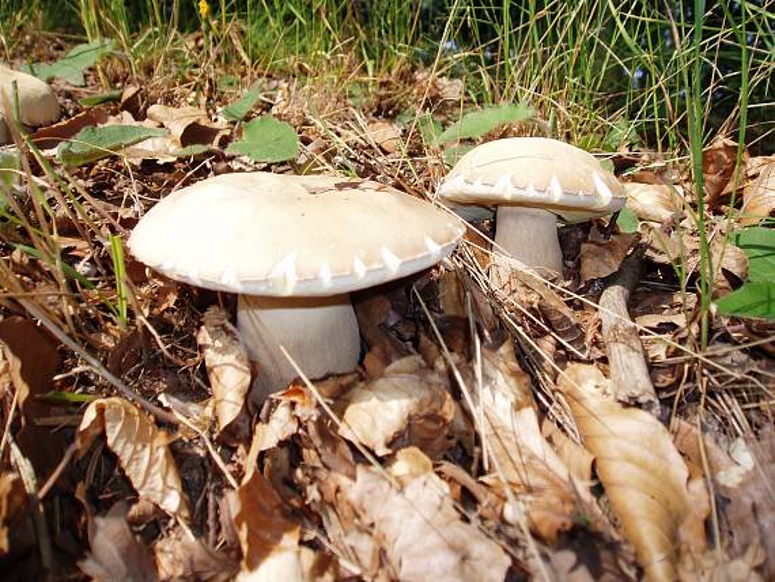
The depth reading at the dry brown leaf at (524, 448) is 269 mm.
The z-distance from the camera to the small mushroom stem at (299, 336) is 300 mm.
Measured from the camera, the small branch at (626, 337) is 307 mm away.
